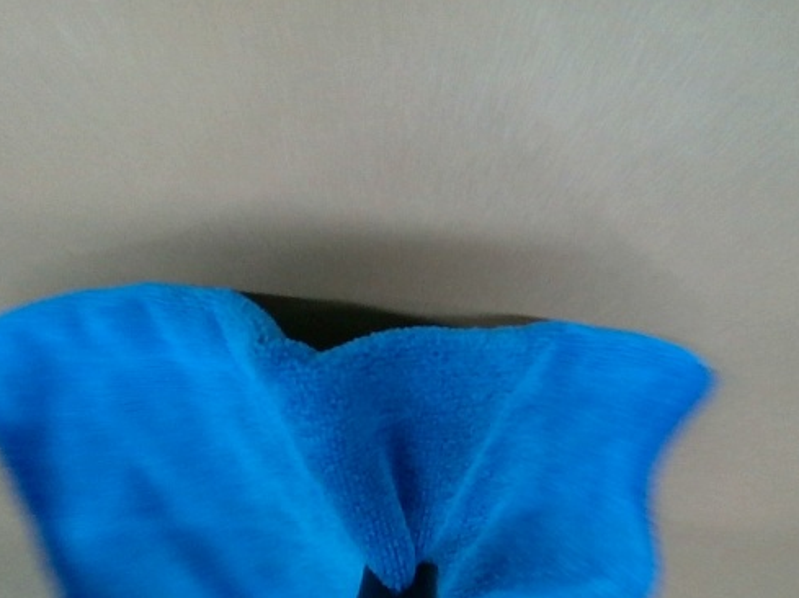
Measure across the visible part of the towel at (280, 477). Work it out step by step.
Real size ≈ 19.9 cm
Endpoints: (14, 485), (654, 468)
Apparent size = √((654 − 14)² + (485 − 468)²) = 640 px
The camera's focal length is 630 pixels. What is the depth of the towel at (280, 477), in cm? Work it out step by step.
Distance = focal length × real size ÷ apparent size = 630 × 19.9 ÷ 640 = 19.6 cm
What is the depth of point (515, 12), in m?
0.169
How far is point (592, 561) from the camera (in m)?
0.181
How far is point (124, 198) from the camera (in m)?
0.193
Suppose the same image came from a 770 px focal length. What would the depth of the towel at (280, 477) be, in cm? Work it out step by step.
Distance = focal length × real size ÷ apparent size = 770 × 19.9 ÷ 640 = 23.9 cm
